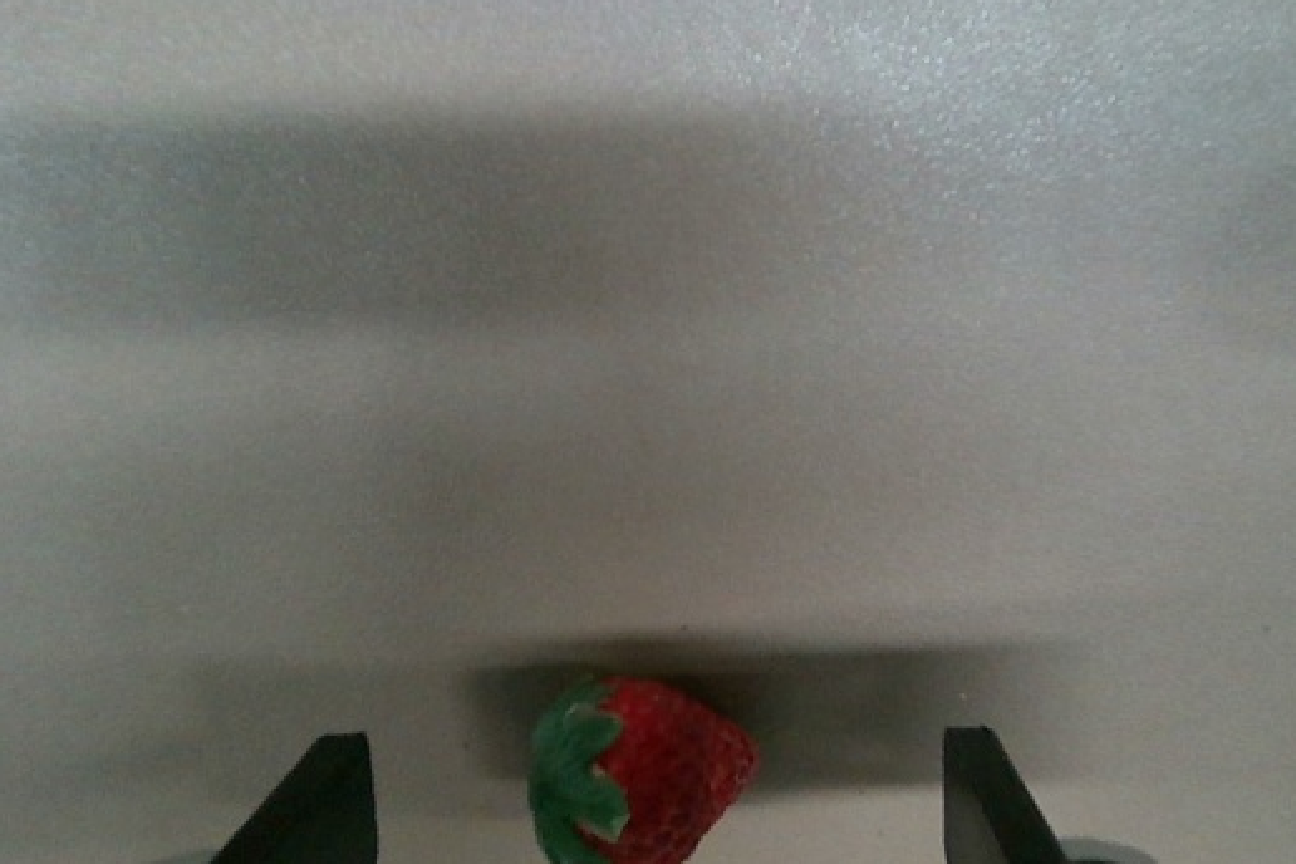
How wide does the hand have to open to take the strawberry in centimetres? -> Approximately 3.0 cm
